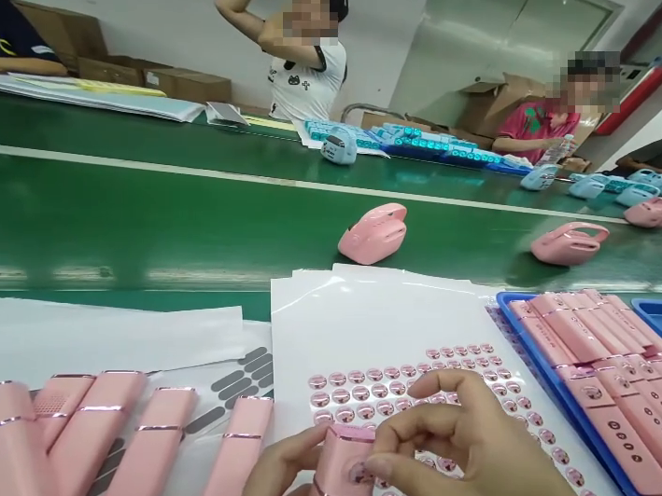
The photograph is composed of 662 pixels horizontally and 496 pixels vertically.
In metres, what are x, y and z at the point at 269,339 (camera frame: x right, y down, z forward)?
(-0.067, 0.134, 0.317)

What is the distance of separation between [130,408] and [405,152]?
1217 mm

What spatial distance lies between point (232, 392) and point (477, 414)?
0.227m

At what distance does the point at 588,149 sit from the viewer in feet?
9.394

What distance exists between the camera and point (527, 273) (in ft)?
2.070

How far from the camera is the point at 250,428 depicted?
0.223 metres

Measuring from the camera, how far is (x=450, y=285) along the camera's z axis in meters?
0.448

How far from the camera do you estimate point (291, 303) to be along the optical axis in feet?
1.187

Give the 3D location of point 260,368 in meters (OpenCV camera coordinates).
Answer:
(-0.071, 0.162, 0.290)

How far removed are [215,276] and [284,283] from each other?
9.0cm

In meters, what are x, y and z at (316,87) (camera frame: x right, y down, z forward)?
(-0.050, -0.846, 1.229)

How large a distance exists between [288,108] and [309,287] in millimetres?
1261

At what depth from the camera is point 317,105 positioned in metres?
1.294

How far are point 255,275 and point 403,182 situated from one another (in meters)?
0.923

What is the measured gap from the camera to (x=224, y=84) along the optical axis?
2.415m

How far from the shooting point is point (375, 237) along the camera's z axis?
423 mm

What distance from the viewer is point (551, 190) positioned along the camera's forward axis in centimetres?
120.4

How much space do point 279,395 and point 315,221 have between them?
1.298 meters
